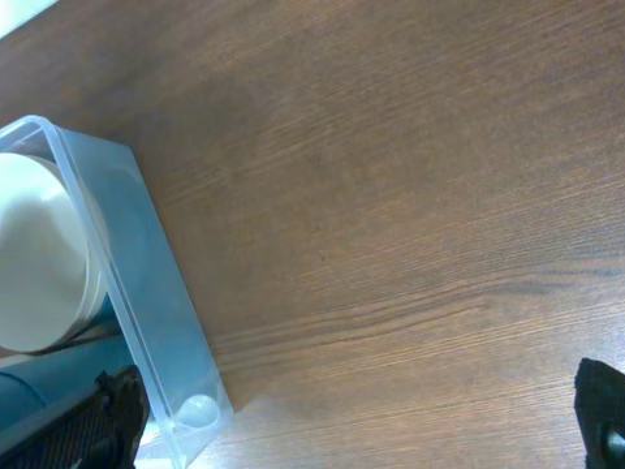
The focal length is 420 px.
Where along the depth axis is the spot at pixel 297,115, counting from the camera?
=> Looks like 37.5 centimetres.
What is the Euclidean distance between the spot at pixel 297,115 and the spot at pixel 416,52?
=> It's about 11.3 centimetres.
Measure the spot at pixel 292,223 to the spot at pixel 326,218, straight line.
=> Approximately 3.2 centimetres.
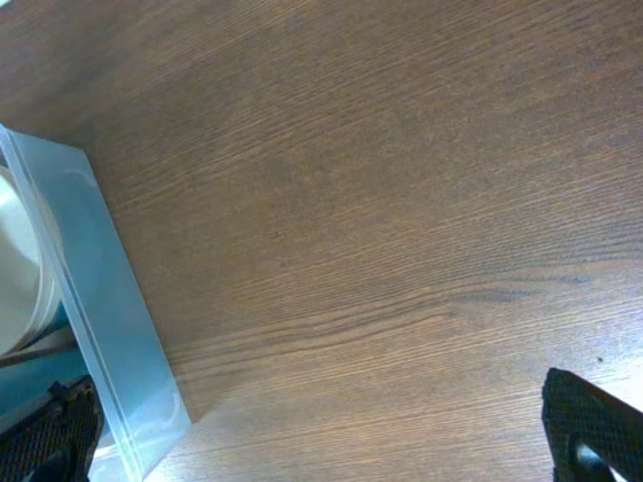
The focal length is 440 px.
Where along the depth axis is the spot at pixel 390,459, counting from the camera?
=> Looks like 36.4 centimetres.
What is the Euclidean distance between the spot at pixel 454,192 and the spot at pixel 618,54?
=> It's about 14.2 centimetres.
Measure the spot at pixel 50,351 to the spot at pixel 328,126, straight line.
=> Approximately 30.7 centimetres.
